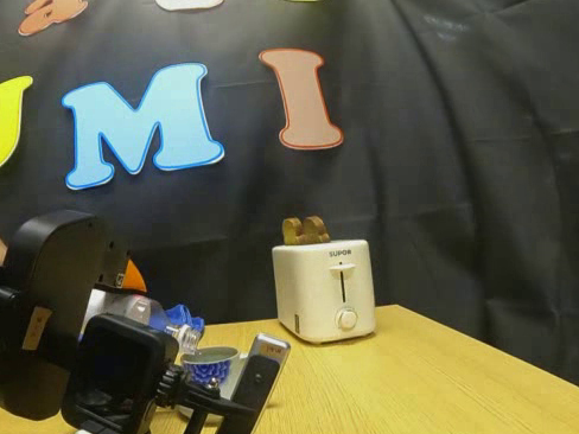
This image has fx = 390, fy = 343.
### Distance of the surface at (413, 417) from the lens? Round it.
about 28 cm

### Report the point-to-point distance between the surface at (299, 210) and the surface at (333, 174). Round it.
about 13 cm

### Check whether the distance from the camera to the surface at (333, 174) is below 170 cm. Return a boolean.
true

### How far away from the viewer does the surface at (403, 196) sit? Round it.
about 84 cm

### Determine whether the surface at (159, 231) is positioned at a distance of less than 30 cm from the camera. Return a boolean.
false

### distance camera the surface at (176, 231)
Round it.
about 75 cm

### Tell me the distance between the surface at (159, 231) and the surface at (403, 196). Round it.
about 54 cm

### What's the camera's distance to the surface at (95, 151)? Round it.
about 75 cm

